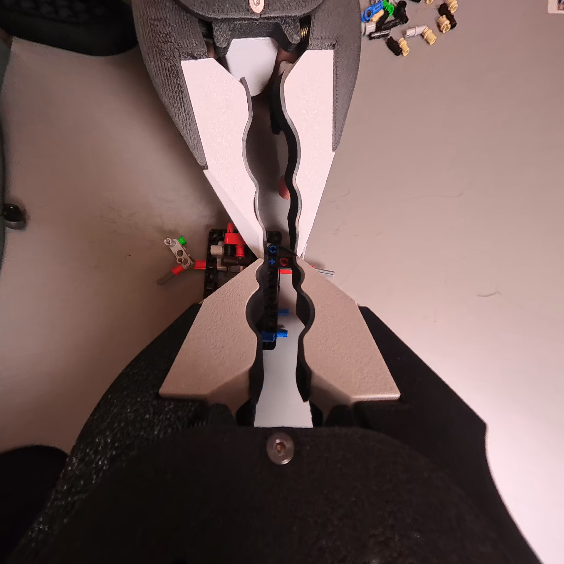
Measured from the camera, the surface at (40,63) is 23 cm away.
The surface at (77,216) is at a depth of 21 cm.
The camera is separated from the surface at (552,93) by 18 cm.
The z-distance from the camera to the surface at (367,5) is 21 cm.
Measured point to point, the surface at (89,167) and the surface at (77,216) are 5 cm apart.
Seen from the camera, the surface at (89,167) lies at a depth of 21 cm.
